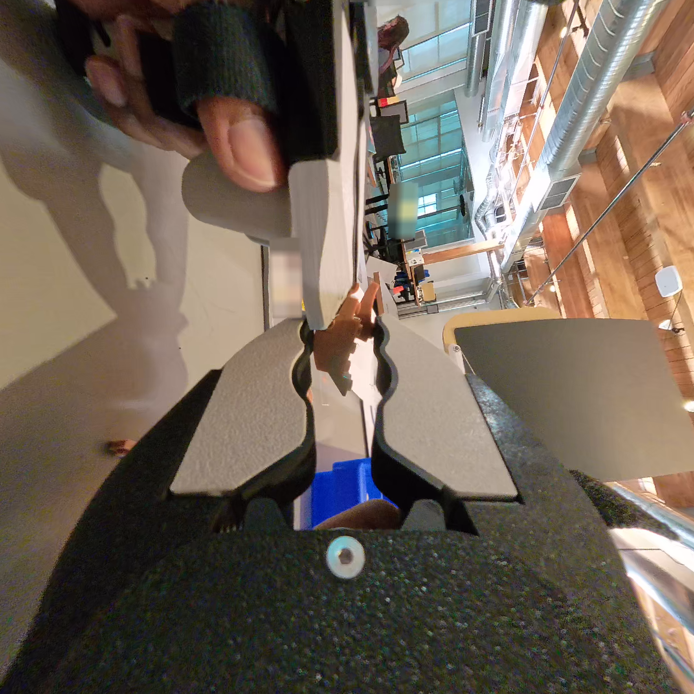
### From the camera, how far is point [73, 168] (cm)? Leave out the unit.
12.3

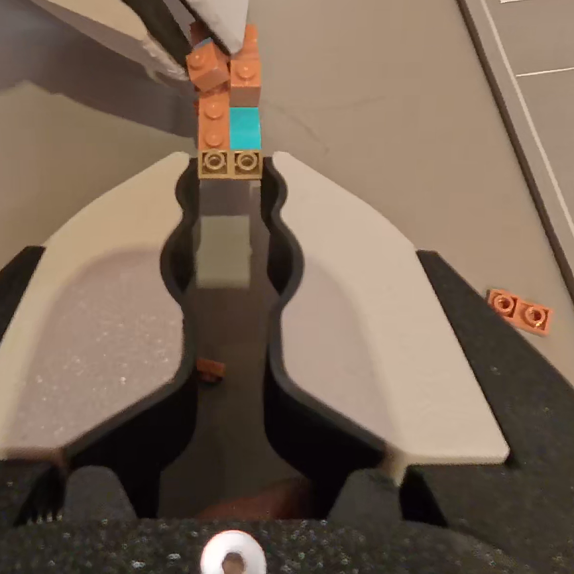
### From the camera, how far is point [99, 91] (cm)? Leave out the unit.
17.7

